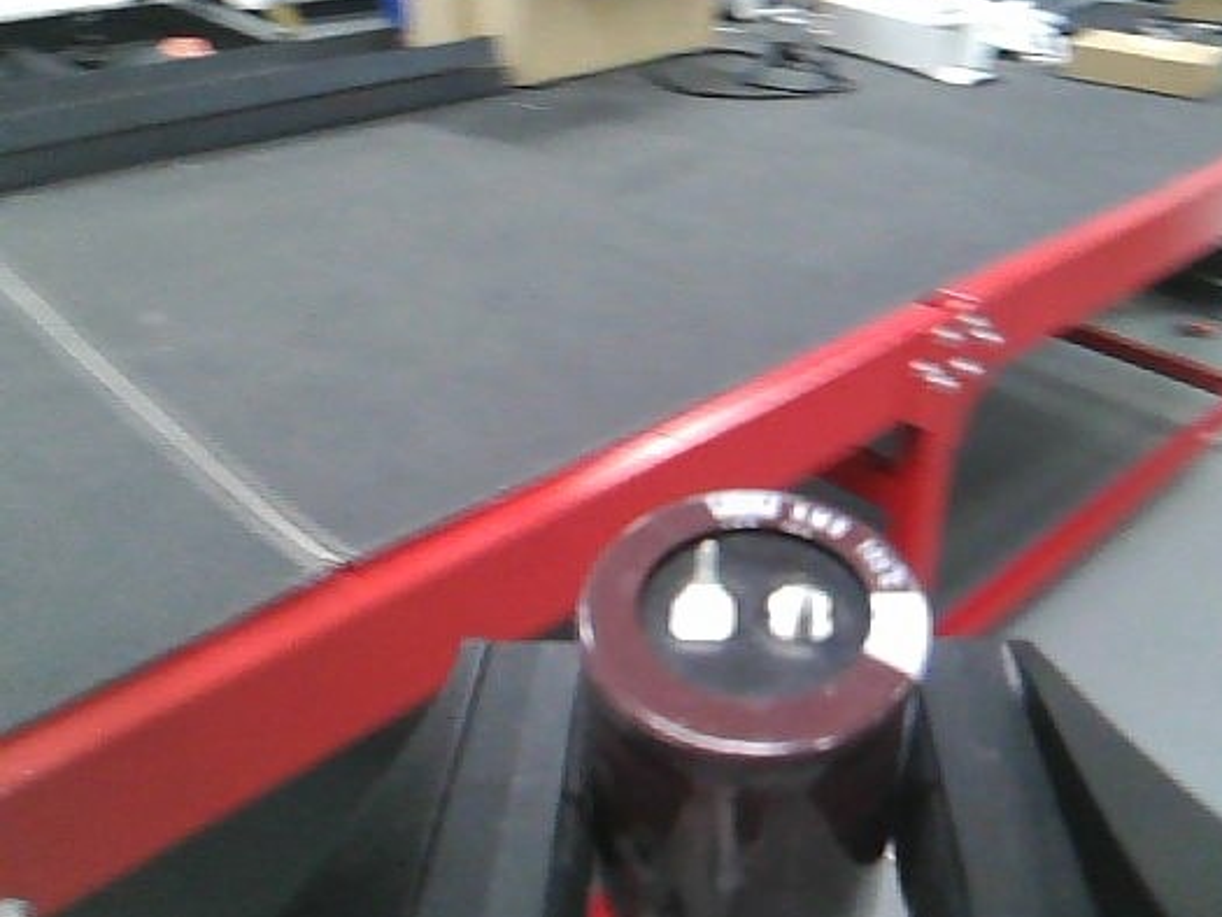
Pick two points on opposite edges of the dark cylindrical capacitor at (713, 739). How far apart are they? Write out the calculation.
True size ≈ 3.0 cm
Edge pixels: (575, 713), (906, 776)
Apparent size = √((906 - 575)² + (776 - 713)²) = 337 px
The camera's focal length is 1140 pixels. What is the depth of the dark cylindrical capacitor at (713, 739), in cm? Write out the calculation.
Depth = focal length · true size / apparent size = 1140 · 3.0 / 337 = 10.1 cm
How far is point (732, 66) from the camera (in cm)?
171.4
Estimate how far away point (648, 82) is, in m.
1.594
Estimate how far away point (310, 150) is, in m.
1.267
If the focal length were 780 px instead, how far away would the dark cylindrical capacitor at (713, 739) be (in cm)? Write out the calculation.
Depth = focal length · true size / apparent size = 780 · 3.0 / 337 = 6.9 cm
